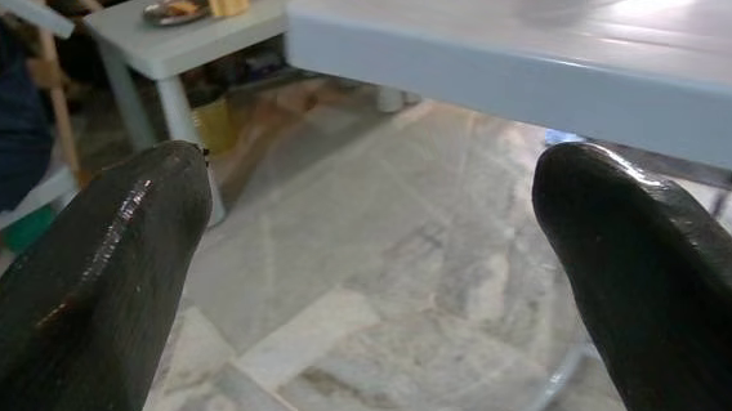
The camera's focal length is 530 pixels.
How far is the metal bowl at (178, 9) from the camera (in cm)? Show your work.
Actual size ~ 15.4 cm
Opposite edges: (145, 16), (209, 4)
Size in pixels = sqrt((209 - 145)**2 + (16 - 4)**2) = 65 px
Depth = focal length * actual size / size in pixels = 530 * 15.4 / 65 = 125.6 cm
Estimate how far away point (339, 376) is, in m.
0.960
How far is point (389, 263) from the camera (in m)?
1.164
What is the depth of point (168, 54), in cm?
109.0
